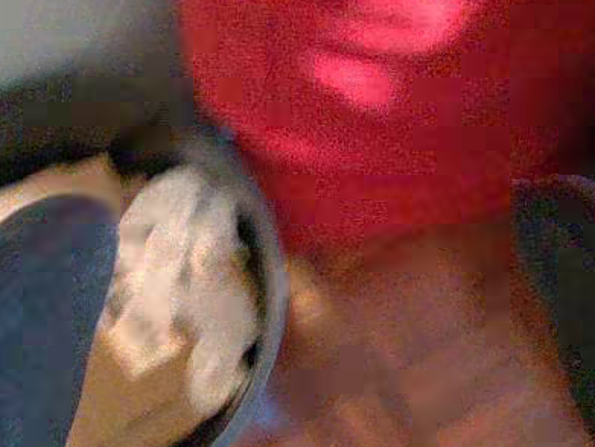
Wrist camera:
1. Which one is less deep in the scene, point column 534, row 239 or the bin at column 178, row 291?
point column 534, row 239
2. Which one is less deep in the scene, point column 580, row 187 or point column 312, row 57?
point column 580, row 187
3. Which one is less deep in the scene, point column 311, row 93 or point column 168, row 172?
point column 311, row 93
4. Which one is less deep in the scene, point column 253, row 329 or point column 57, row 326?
point column 57, row 326
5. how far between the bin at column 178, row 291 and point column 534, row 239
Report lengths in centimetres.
48.6
